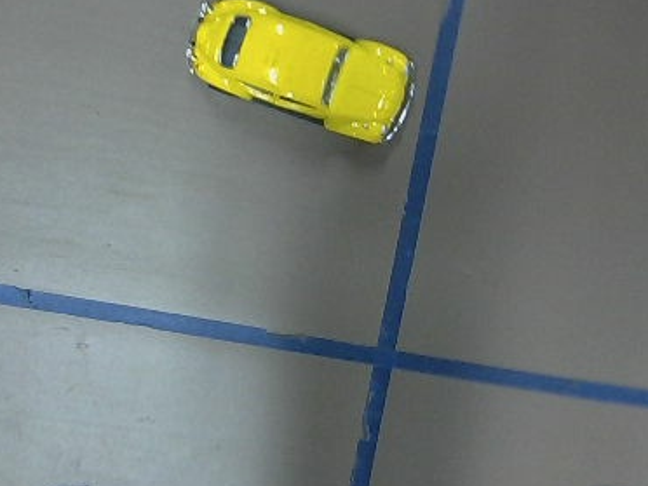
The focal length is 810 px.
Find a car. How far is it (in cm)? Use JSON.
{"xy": [260, 54], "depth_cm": 43.5}
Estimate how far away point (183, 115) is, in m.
0.476
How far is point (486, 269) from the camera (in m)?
0.485
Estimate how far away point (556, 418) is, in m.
0.496
